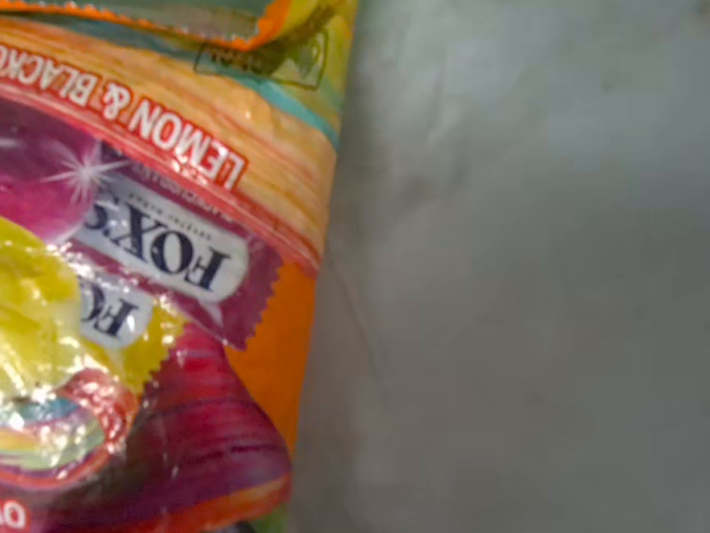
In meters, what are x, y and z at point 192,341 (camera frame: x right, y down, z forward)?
(-0.025, 0.011, 0.080)

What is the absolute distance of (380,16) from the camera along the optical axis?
99mm

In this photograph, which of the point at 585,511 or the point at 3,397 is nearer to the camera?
the point at 3,397

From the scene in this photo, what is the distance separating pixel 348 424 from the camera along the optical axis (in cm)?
10.8

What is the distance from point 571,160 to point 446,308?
31 mm

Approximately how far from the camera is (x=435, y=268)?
104mm

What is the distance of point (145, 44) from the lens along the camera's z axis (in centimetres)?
7.8

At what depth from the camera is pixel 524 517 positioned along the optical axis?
10.9 centimetres

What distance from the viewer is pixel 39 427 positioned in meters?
0.076

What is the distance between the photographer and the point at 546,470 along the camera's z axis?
0.353 ft

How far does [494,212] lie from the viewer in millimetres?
103

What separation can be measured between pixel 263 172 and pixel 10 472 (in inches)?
2.36

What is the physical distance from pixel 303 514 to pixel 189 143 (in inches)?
2.89

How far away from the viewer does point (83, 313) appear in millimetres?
76

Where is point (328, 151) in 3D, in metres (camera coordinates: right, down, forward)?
(-0.005, -0.017, 0.088)

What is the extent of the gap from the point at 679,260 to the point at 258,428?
2.88 inches

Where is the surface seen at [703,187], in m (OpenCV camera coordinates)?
(0.053, -0.012, 0.101)

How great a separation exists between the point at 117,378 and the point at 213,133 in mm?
38

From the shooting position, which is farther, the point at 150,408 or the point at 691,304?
the point at 691,304

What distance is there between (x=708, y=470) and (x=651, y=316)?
2.6 centimetres
